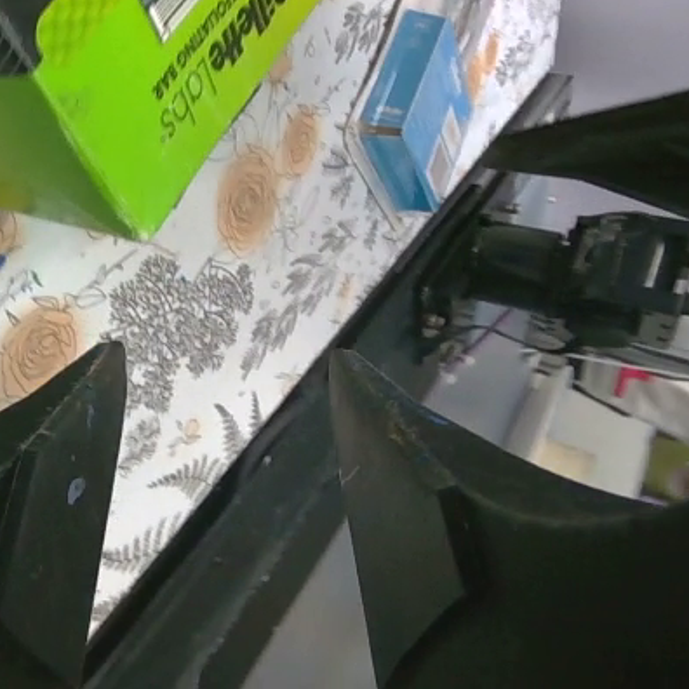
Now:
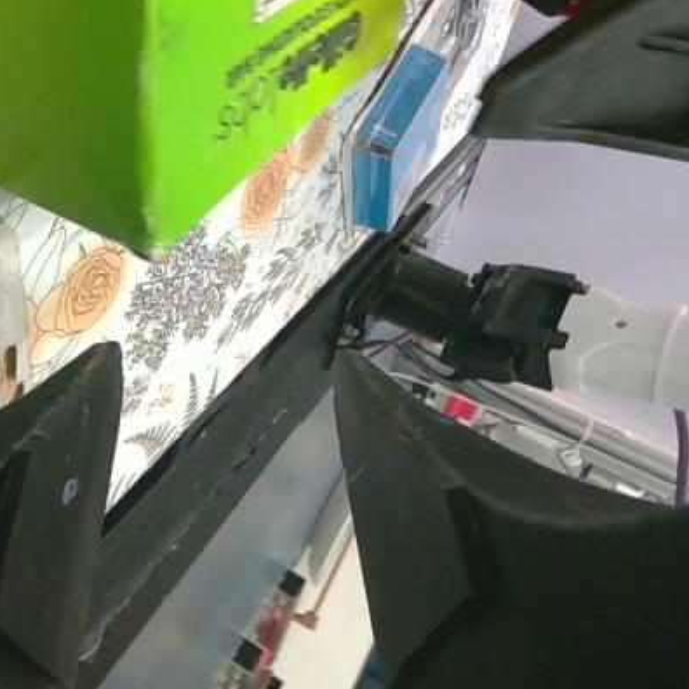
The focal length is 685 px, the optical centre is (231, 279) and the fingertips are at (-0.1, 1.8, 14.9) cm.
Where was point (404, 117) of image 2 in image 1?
[408, 90]
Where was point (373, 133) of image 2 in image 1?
[376, 115]
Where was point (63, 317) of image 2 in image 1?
[13, 384]
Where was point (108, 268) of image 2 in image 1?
[55, 327]
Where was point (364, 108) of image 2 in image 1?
[360, 93]
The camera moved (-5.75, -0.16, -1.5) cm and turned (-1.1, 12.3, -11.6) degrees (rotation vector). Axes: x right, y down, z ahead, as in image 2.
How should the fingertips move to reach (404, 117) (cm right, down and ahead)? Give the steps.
In image 1: (408, 90)
Lens distortion: small
Without the rotation = (408, 90) rotated by (1.1, -12.3, 11.6) degrees = (293, 107)
Disparity in x = 293 - 404 = -111 px
Pixels from centre = 293 - 231 = 62 px
Depth = (focal length × move right - pixels from centre × move ahead) / disparity = (685 × (-5.75) - 62 × (-1.5)) / (-111) = (-3938.75 - (-93)) / (-111) = -3845.75 / (-111) = 34.6 cm
Right of the camera = (x - centre x) × depth / focal length = (404 - 231) × 34.6 / 685 = 8.7 cm
Down from the camera = (y - centre y) × depth / focal length = (117 - 279) × 34.6 / 685 = -8.2 cm
From the fingertips = (right, down, depth) - fingertips = (8.7, -8.2, 34.6) - (-0.1, 1.8, 14.9) = (8.8, -10.0, 19.7) cm
Would the fingertips close on that exact spot? no
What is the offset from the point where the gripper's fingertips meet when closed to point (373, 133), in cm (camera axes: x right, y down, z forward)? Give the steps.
In image 1: (376, 115)
Lens distortion: small
Without the rotation = (376, 115) rotated by (1.1, -12.3, 11.6) degrees = (259, 123)
Disparity in x = 259 - 373 = -114 px
Pixels from centre = 259 - 231 = 28 px
Depth = (focal length × move right - pixels from centre × move ahead) / disparity = (685 × (-5.75) - 28 × (-1.5)) / (-114) = (-3938.75 - (-42)) / (-114) = -3896.75 / (-114) = 34.2 cm
Right of the camera = (x - centre x) × depth / focal length = (373 - 231) × 34.2 / 685 = 7.1 cm
Down from the camera = (y - centre y) × depth / focal length = (133 - 279) × 34.2 / 685 = -7.3 cm
From the fingertips = (right, down, depth) - fingertips = (7.1, -7.3, 34.2) - (-0.1, 1.8, 14.9) = (7.2, -9.1, 19.3) cm
Would the fingertips close on that exact spot? no
